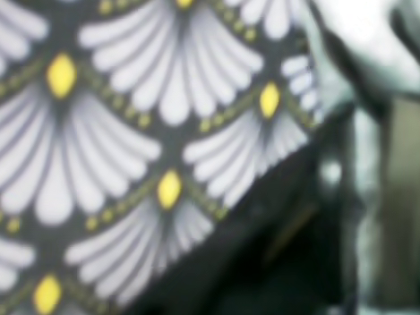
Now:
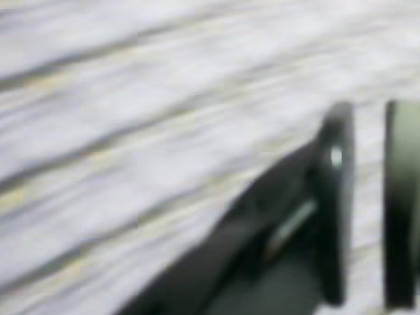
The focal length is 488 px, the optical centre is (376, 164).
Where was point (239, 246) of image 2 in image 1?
on the gripper
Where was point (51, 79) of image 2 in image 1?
out of view
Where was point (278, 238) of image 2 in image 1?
on the gripper
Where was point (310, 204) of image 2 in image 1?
on the gripper
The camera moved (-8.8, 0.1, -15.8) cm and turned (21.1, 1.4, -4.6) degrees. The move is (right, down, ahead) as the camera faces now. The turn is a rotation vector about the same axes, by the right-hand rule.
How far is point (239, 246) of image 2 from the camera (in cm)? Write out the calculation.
Match in image 1: it moves with the camera, so can't triangulate
Estimated depth ≈ 7.6 cm
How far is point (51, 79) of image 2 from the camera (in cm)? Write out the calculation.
Match in image 1: out of view, so can't triangulate
Estimated depth ≈ 15.5 cm
